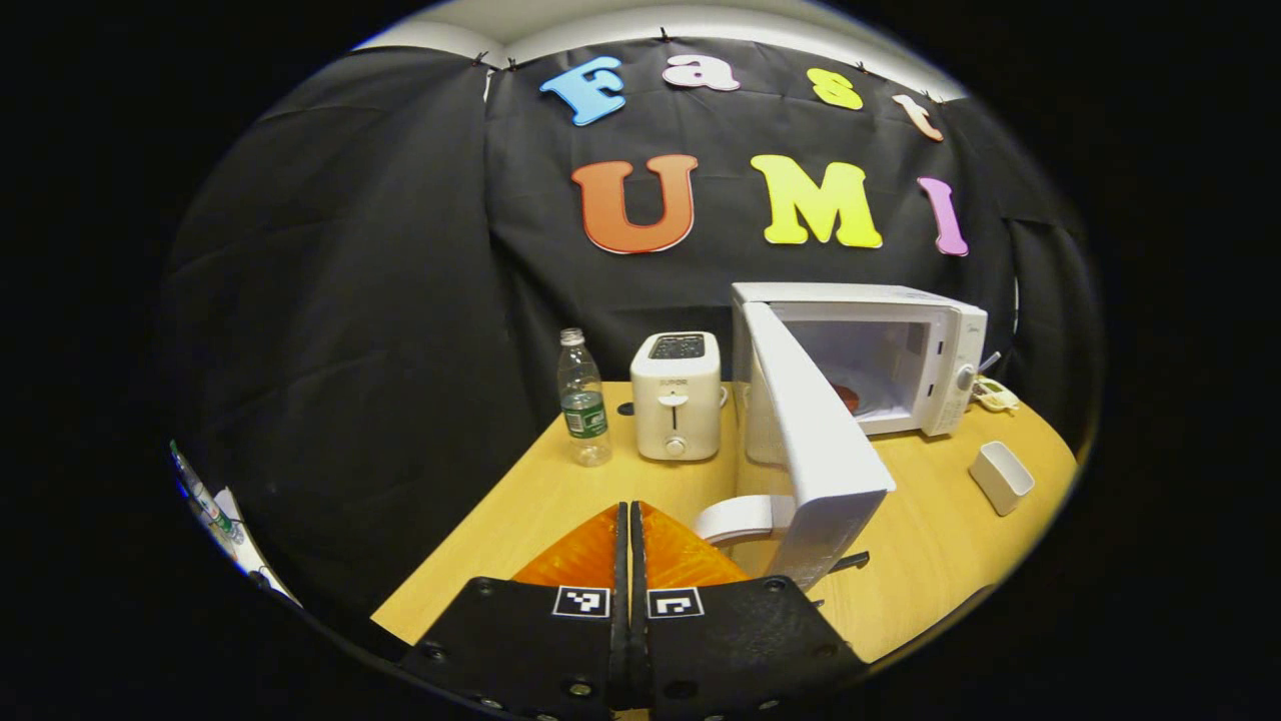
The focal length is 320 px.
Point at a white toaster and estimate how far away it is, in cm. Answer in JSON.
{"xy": [678, 397], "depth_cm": 39.1}
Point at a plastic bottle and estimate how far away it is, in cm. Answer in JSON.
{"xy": [575, 369], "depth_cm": 39.2}
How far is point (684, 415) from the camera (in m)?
0.398
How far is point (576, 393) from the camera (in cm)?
39.7
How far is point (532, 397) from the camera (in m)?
0.816
